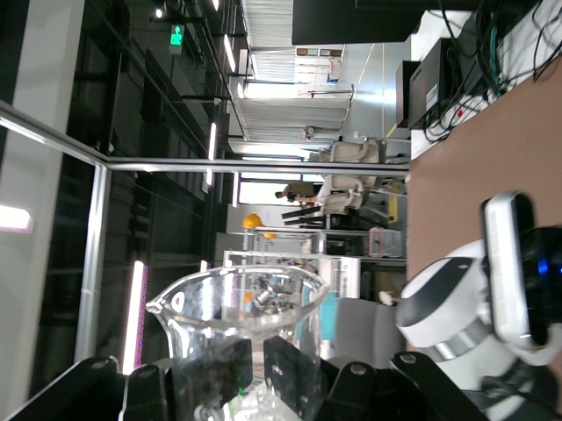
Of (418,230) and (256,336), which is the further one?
(418,230)

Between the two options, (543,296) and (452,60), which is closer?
(543,296)

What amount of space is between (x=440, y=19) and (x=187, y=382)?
124.7 cm

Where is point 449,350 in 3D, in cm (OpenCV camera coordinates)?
(12.8, 10.7, 26.0)

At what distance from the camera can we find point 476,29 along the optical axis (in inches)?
28.06

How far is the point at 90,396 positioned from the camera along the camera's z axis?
94 mm

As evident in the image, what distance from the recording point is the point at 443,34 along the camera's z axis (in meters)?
1.004

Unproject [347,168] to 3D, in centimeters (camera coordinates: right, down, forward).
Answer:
(23.2, -15.6, 122.8)

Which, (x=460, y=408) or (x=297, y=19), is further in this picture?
(x=297, y=19)

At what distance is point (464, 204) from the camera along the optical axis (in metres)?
0.846

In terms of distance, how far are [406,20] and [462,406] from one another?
3.071ft

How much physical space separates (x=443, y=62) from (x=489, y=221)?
0.842 metres

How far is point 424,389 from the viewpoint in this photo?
8.8 centimetres

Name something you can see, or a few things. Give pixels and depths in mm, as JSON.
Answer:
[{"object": "cup", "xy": [235, 303], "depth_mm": 135}]

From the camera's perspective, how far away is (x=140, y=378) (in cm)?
10.3

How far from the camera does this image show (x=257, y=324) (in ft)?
0.310

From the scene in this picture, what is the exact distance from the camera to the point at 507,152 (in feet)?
2.243

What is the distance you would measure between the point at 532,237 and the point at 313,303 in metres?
0.179
